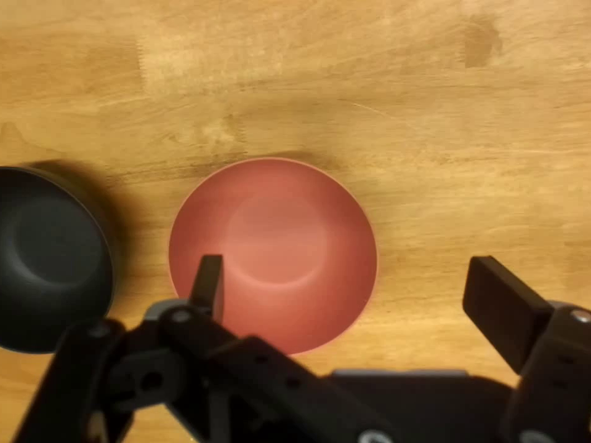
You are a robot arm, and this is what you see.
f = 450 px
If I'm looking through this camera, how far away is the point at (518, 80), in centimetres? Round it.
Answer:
Roughly 38 cm.
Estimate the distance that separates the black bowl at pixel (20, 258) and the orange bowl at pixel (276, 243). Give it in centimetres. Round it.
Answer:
Roughly 26 cm.
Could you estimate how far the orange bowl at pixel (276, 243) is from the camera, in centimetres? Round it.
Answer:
Roughly 42 cm.
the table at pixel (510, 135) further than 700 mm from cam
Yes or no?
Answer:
No.
